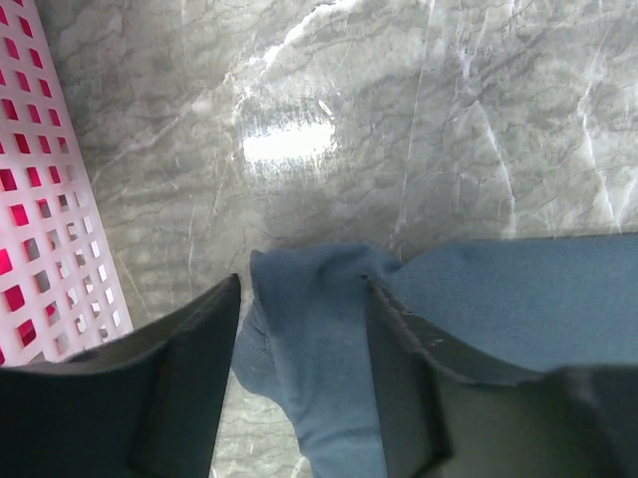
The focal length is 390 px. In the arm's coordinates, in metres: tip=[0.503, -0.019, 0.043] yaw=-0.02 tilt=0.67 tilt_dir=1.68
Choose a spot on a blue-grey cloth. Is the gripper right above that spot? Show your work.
Blue-grey cloth: at (543, 304)
Spot straight below the gripper: (304, 282)
Offset right in the picture ≈ 0.098 m
Offset up in the picture ≈ -0.010 m
Picture right, in the arm's axes = (cos(yaw), sin(yaw)) = (cos(-0.02), sin(-0.02)) = (1.000, -0.020)
Picture up, in the arm's axes = (-sin(yaw), cos(yaw)) = (0.020, 1.000)
Move = offset right × picture right + offset up × picture up = 0.098 × (1.000, -0.020) + (-0.010) × (0.020, 1.000) = (0.098, -0.012) m
Target = tip + move = (0.503, -0.019) + (0.098, -0.012) = (0.601, -0.031) m
Length of the move = √(0.098² + (-0.012)²) = 0.099 m
Lined up (within 0.02 m)? 0.099 ≥ 0.02, so no
